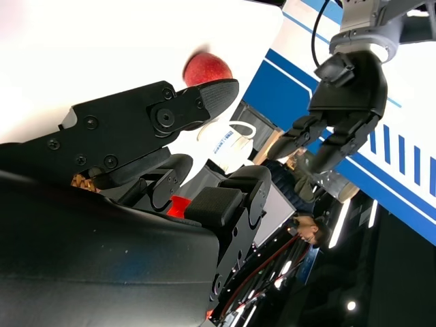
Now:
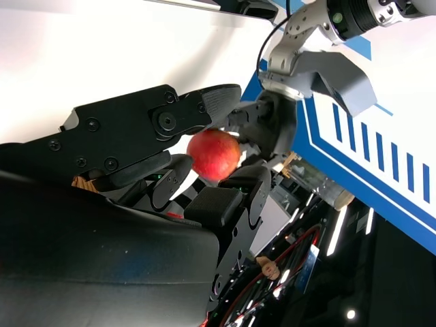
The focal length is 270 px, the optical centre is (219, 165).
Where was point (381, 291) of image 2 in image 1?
[382, 284]
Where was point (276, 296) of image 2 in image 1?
[278, 287]
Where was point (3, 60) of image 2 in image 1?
[9, 39]
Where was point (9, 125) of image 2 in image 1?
[16, 106]
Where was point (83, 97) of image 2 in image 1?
[90, 80]
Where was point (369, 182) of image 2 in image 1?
[375, 174]
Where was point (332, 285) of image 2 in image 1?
[333, 276]
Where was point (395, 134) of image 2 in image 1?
[404, 127]
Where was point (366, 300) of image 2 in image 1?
[367, 292]
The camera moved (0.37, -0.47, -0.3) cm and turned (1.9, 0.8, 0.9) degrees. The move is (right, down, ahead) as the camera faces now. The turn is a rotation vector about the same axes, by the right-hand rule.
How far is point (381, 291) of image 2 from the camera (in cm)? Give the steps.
Same point in image 1: (382, 284)
Lens distortion: small
Corrected for the turn = (382, 284) rotated by (-1.9, -0.8, -0.9) degrees = (381, 291)
Shift in x = 381 - 381 = 0 px, too small to triangulate
Estimated depth: about 318.5 cm
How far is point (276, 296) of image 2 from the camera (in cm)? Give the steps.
Same point in image 1: (278, 287)
Lens distortion: small
Corrected for the turn = (278, 287) rotated by (-1.9, -0.8, -0.9) degrees = (277, 297)
Shift in x = 277 - 276 = 1 px, too small to triangulate
Estimated depth: about 454.7 cm
